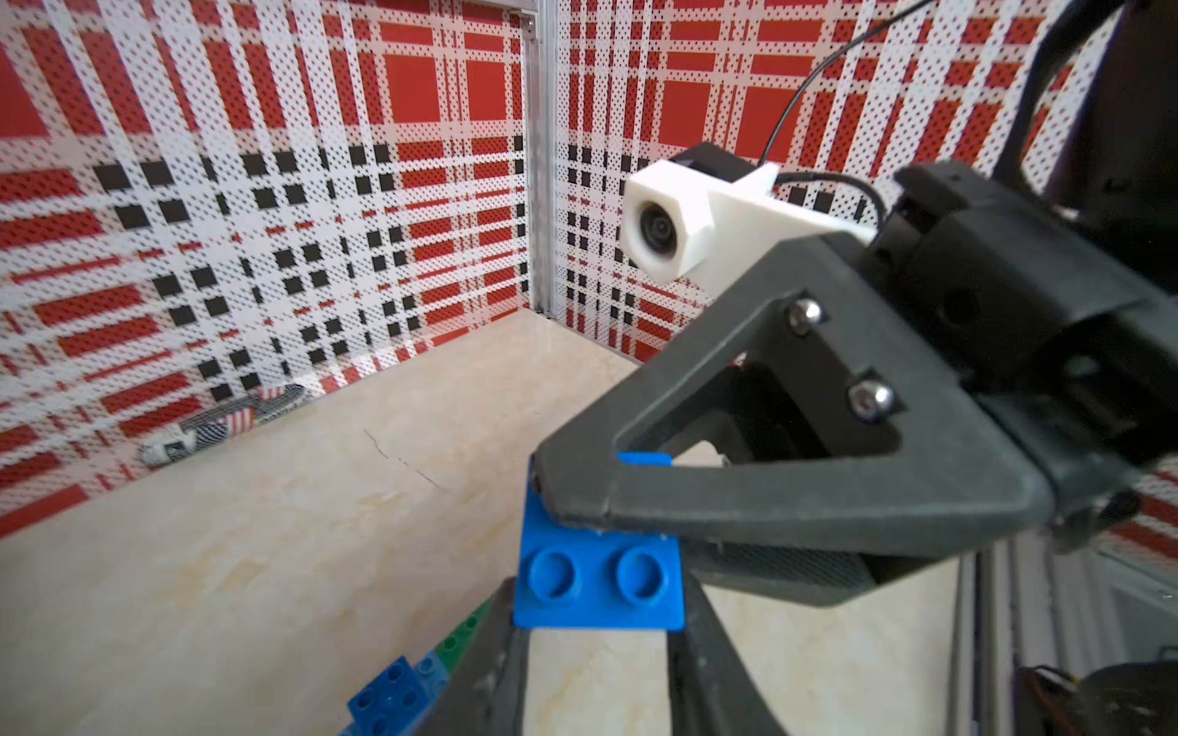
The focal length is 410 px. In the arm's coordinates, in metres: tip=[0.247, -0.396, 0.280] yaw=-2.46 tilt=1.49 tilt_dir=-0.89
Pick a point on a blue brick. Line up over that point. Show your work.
Blue brick: pixel (599, 586)
Where the gripper would land: (595, 597)
Gap right in the image ≈ 0.000 m
Gap up in the image ≈ -0.008 m (measured parallel to the ground, though from here the point appears above the landing spot)
Image right, in the arm's axes = (cos(yaw), sin(yaw)) = (cos(-2.46), sin(-2.46)) = (-0.777, -0.630)
Image up, in the arm's axes = (-sin(yaw), cos(yaw)) = (0.630, -0.777)
Move = gap right × image right + gap up × image up = 0.000 × (-0.777, -0.630) + (-0.008) × (0.630, -0.777) = (-0.005, 0.006) m
Goal = tip + move = (0.247, -0.396) + (-0.005, 0.006) = (0.242, -0.390) m
Length of the move = √((-0.005)² + 0.006²) = 0.008 m
Lined up already (within 0.02 m)? 0.008 < 0.02, so yes
